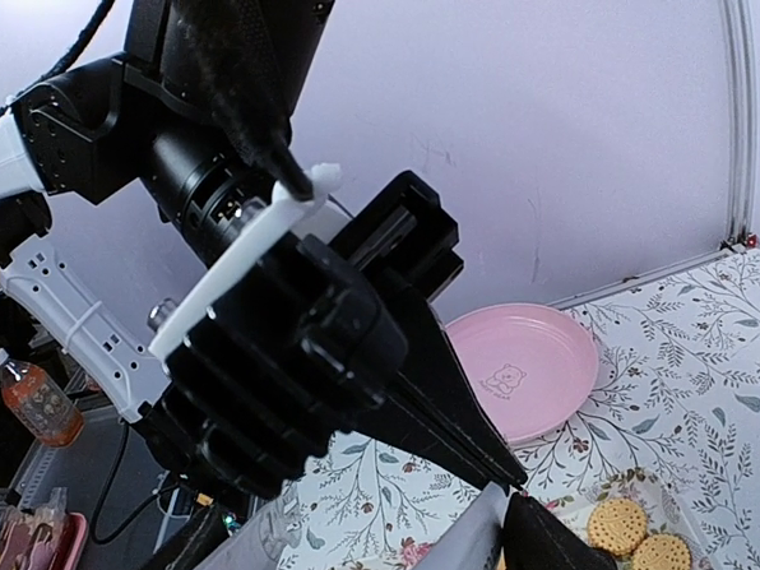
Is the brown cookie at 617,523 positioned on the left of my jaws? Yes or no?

no

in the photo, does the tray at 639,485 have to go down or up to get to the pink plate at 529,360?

up

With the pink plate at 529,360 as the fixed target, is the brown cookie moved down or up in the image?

up

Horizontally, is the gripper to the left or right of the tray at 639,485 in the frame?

left

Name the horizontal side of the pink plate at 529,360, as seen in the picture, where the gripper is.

left

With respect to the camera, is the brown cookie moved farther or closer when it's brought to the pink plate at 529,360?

farther

